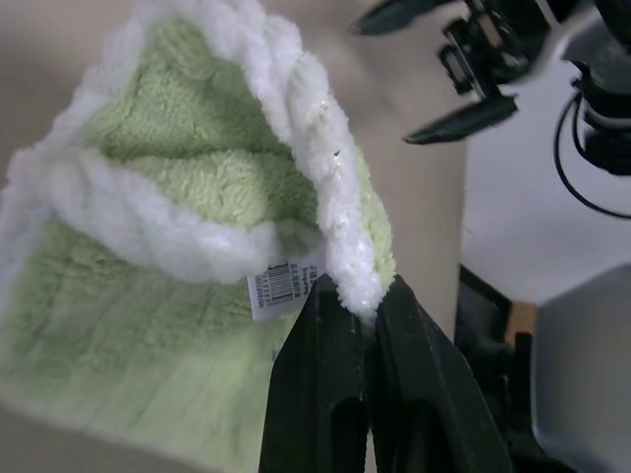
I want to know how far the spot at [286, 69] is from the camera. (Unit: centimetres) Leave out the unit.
7.1

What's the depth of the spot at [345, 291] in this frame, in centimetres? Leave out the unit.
7.1

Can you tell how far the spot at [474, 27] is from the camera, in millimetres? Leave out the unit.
225

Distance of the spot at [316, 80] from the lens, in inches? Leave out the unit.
2.8

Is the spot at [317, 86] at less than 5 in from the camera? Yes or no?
Yes.

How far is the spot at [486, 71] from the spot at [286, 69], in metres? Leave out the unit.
0.206

